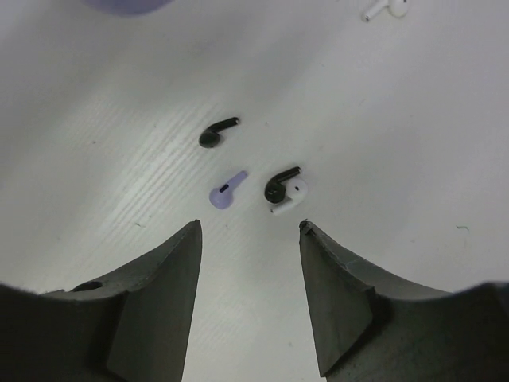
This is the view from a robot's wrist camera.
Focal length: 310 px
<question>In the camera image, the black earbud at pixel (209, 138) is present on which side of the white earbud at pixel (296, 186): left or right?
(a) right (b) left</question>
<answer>(b)</answer>
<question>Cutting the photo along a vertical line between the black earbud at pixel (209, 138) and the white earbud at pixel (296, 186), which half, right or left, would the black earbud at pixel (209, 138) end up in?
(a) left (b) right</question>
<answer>(a)</answer>
